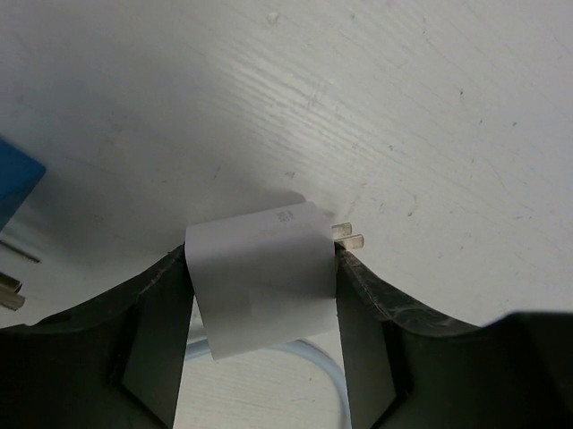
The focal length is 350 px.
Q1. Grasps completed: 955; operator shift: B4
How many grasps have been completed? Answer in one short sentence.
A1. 955 grasps have been completed.

Q2. Please report the distance between the lens and the blue adapter seen at (13,183). Use cm.
A2. 11.1 centimeters

Q3. Tell me how far into the scene the spot at (199,187) sits, measured from the camera. Use cm.
A3. 14.7 centimeters

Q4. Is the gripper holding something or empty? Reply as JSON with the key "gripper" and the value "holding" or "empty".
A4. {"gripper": "holding"}

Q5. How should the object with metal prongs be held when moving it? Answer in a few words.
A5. by its body, not the prongs

Q6. For this image, is the spot at (550,273) less than 10 centimeters away from the camera? Reply YES or NO.
A6. NO

Q7. What's the camera depth reading for the white plug seen at (260,281) in cm?
A7. 13.1 centimeters

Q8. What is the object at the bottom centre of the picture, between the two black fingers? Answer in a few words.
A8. a pale pinkish plug

